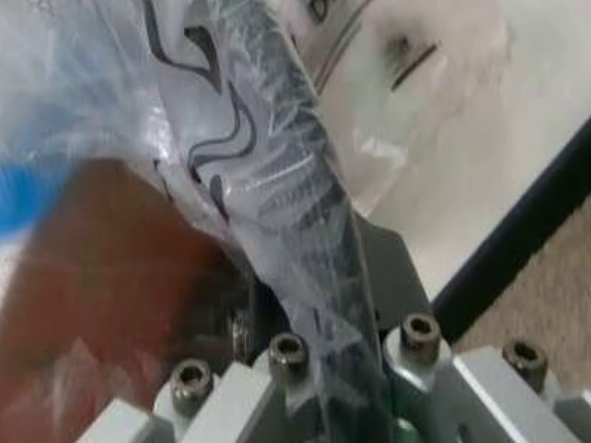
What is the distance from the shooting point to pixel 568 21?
40.6 centimetres

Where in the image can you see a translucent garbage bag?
[193, 114]

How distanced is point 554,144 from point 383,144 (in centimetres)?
18.1

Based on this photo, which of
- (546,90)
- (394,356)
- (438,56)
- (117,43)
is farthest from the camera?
(546,90)

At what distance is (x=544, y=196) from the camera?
1.538 feet

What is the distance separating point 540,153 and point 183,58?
0.426 metres

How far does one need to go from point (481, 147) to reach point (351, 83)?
0.503 ft

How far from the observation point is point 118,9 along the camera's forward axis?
12.0cm

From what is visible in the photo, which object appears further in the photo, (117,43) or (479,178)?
(479,178)

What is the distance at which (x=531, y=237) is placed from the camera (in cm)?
48.7

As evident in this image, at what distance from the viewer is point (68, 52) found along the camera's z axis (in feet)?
0.447

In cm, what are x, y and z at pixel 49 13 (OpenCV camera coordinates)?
(-7.0, -4.5, 13.1)

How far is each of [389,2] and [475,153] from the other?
167 millimetres

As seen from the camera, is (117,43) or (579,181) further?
(579,181)

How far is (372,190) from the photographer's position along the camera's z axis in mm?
396

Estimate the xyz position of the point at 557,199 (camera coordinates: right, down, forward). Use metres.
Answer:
(0.248, -0.016, 0.471)

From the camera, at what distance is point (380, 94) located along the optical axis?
369 mm

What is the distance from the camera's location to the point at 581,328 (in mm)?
438
